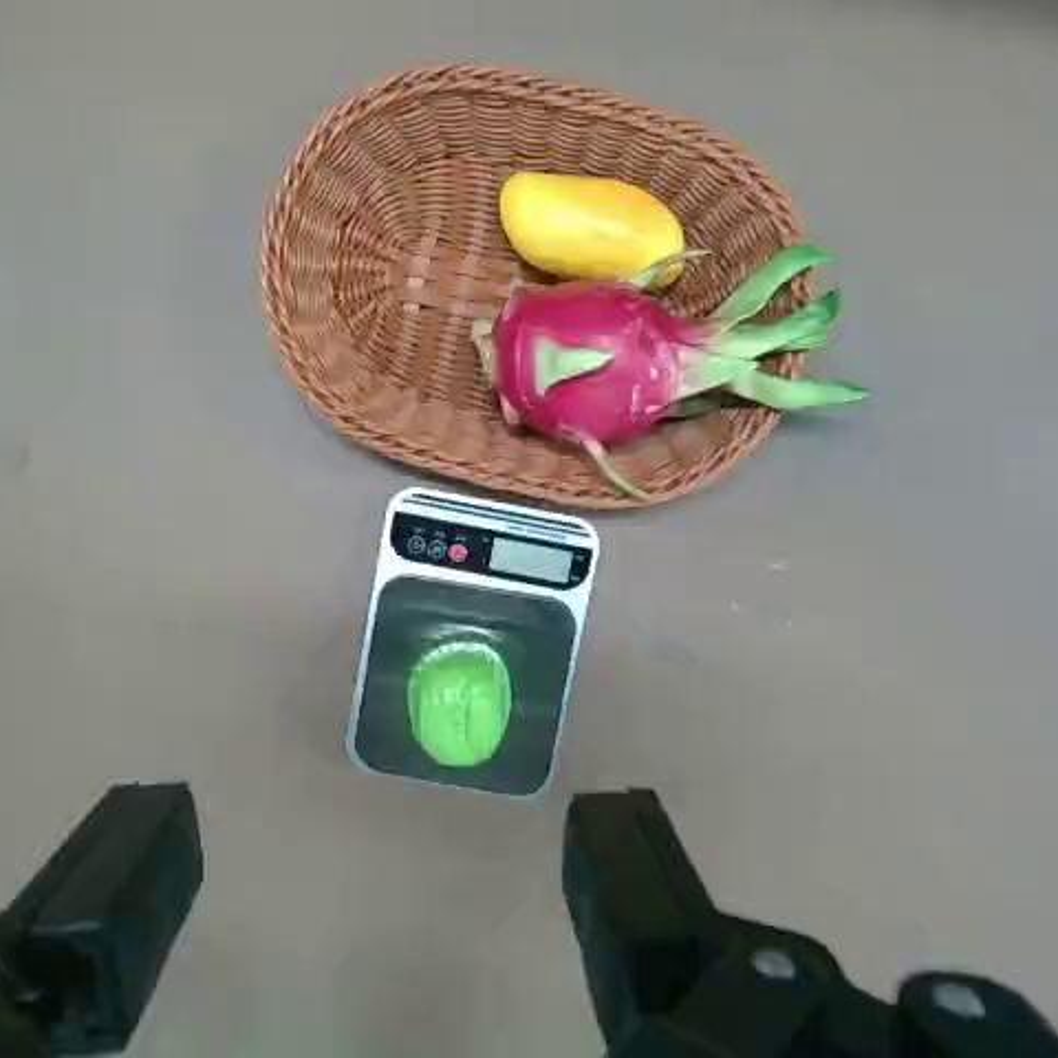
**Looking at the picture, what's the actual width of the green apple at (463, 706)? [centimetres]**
About 6.3 cm.

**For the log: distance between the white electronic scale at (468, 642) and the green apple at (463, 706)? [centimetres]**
About 7.9 cm.

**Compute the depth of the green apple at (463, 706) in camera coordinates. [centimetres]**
About 51.7 cm.

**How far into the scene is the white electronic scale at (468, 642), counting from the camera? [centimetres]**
About 59.1 cm.

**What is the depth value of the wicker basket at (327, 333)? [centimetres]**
About 57.4 cm.

